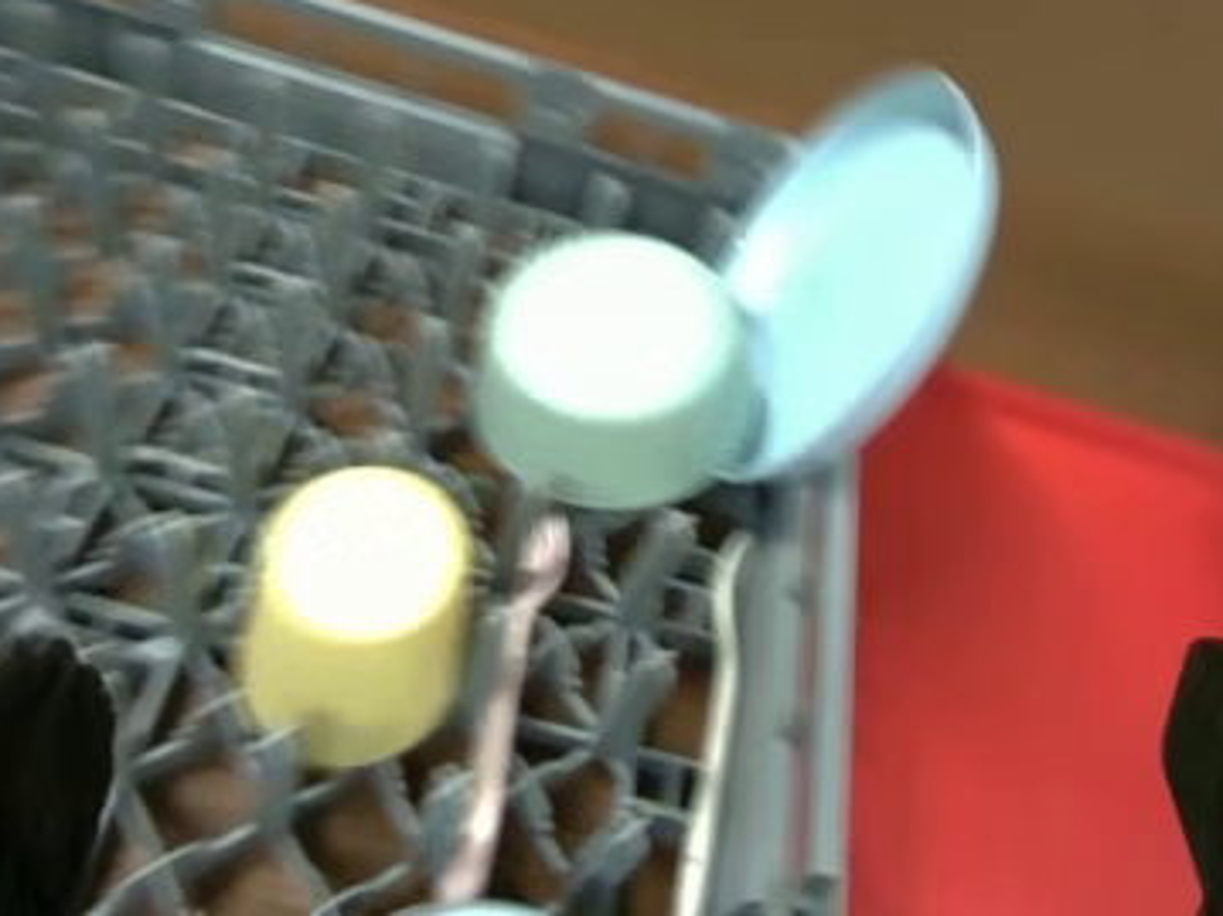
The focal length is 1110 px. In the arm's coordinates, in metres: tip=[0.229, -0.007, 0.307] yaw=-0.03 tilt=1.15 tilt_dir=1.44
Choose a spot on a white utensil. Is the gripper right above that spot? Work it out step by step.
White utensil: at (502, 720)
Spot straight below the gripper: below the picture
Gap right in the picture: about 0.021 m
Gap up in the picture: about 0.095 m
Picture right, in the arm's axes = (cos(yaw), sin(yaw)) = (cos(-0.03), sin(-0.03)) = (1.000, -0.030)
Picture up, in the arm's axes = (-sin(yaw), cos(yaw)) = (0.030, 1.000)
Move = gap right * picture right + gap up * picture up = 0.021 * (1.000, -0.030) + 0.095 * (0.030, 1.000) = (0.024, 0.094) m
Goal = tip + move = (0.229, -0.007) + (0.024, 0.094) = (0.253, 0.087) m
Length of the move = sqrt(0.024^2 + 0.094^2) = 0.097 m
Lined up (within 0.02 m)? 0.097 >= 0.02, so no
